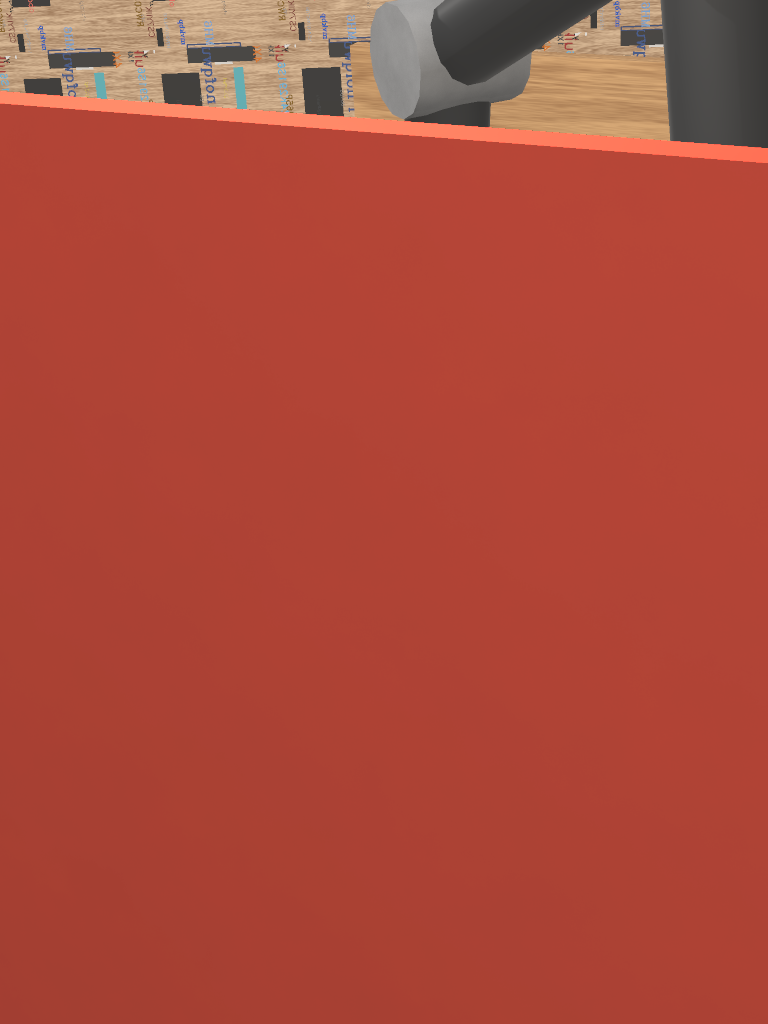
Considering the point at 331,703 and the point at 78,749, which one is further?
the point at 78,749

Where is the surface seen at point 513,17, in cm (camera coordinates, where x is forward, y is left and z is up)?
(142.9, -9.8, 37.3)

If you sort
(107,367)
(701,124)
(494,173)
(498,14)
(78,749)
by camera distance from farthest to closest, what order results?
1. (498,14)
2. (701,124)
3. (78,749)
4. (107,367)
5. (494,173)

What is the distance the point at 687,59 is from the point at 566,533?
50.8 cm

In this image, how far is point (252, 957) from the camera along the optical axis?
1064 millimetres

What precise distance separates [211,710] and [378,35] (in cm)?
79.4

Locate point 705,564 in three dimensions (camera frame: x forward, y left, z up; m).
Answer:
(0.811, -0.138, -0.023)

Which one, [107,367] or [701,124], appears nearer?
[107,367]

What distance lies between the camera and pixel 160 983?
1.114 metres

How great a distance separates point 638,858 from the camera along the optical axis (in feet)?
2.944

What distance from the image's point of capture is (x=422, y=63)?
154.5 cm

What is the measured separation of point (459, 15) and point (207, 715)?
72.1cm

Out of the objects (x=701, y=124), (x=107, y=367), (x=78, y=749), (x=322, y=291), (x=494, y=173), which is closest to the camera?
(x=494, y=173)

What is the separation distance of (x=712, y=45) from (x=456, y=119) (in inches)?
16.27

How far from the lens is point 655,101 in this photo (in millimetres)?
1996

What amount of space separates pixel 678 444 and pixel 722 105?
1.660ft

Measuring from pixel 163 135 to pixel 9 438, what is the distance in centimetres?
20.8

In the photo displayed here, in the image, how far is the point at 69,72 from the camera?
466.4 cm

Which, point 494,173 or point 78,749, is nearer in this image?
point 494,173

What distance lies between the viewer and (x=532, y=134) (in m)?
0.783

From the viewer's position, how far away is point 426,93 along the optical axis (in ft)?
5.118

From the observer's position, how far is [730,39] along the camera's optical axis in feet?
3.987

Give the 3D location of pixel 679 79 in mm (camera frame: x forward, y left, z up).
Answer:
(1241, -194, 284)
